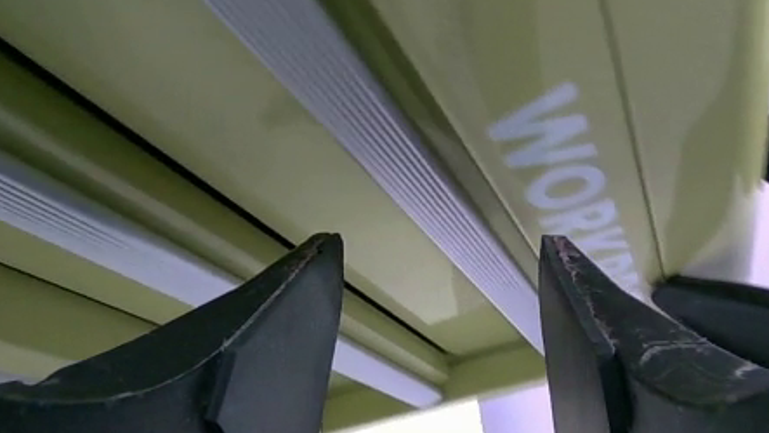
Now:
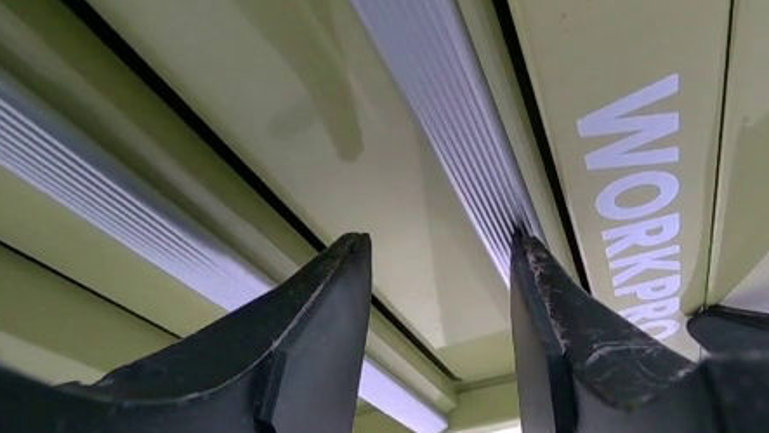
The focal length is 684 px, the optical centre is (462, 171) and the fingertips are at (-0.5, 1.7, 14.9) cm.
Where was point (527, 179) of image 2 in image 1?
[463, 180]
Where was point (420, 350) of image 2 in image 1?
[408, 330]
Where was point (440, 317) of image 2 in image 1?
[425, 299]
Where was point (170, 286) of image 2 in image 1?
[137, 287]
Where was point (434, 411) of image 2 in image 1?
[427, 384]
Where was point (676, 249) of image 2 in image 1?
[619, 230]
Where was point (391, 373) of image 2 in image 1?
[377, 353]
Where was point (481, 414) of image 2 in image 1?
[476, 384]
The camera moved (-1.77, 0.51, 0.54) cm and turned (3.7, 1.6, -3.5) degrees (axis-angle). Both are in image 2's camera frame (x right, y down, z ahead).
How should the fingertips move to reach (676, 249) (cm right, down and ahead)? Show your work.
Match in image 1: (619, 230)
Lens distortion: small
Corrected for the turn = (619, 230) rotated by (-3.7, -1.6, 3.5) degrees = (595, 283)
Disparity in x = 595 - 676 = -81 px
Pixels from centre = 595 - 462 = 133 px
Depth = (focal length * move right - pixels from centre * move ahead) / disparity = (684 * (-1.77) - 133 * 0.54) / (-81) = (-1210.68 - 71.82) / (-81) = -1282.5 / (-81) = 15.8 cm
Right of the camera = (x - centre x) * depth / focal length = (676 - 462) * 15.8 / 684 = 4.9 cm
Down from the camera = (y - centre y) * depth / focal length = (249 - 171) * 15.8 / 684 = 1.8 cm
Offset = (right, down, depth) - fingertips = (4.9, 1.8, 15.8) - (-0.5, 1.7, 14.9) = (5.4, 0.1, 0.9) cm
Between the fingers? no
